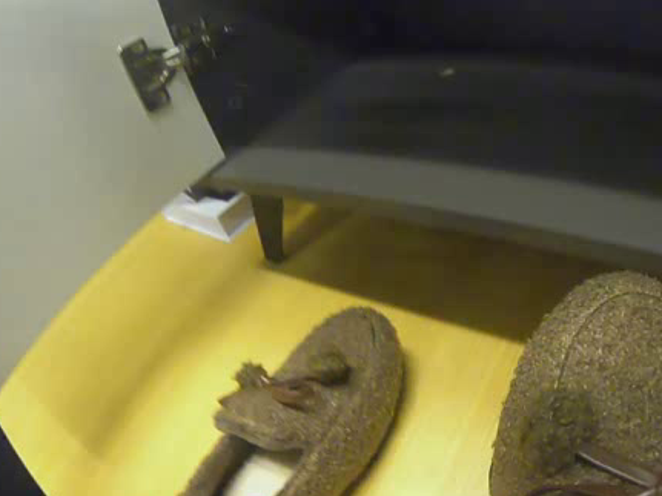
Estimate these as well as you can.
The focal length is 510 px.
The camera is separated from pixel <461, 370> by 29.4 centimeters.
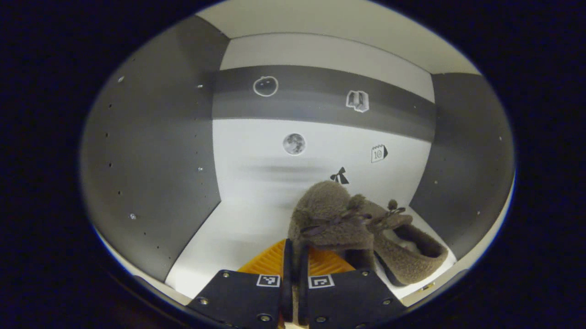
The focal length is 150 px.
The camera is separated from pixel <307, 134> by 26.3 centimeters.
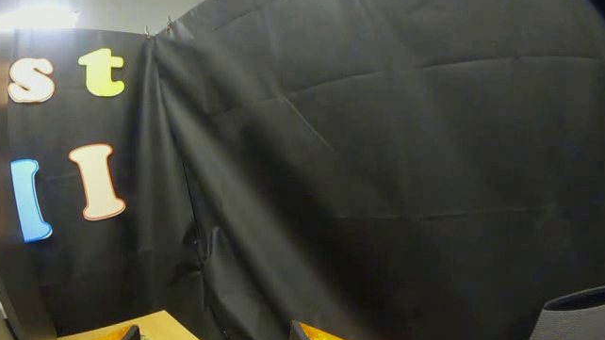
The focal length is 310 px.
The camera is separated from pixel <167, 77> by 115.9 centimeters.
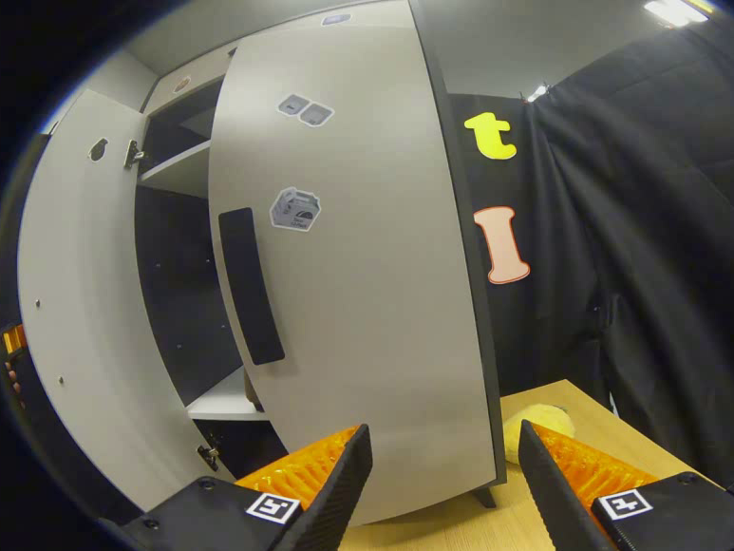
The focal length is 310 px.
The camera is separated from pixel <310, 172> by 27.6 centimeters.
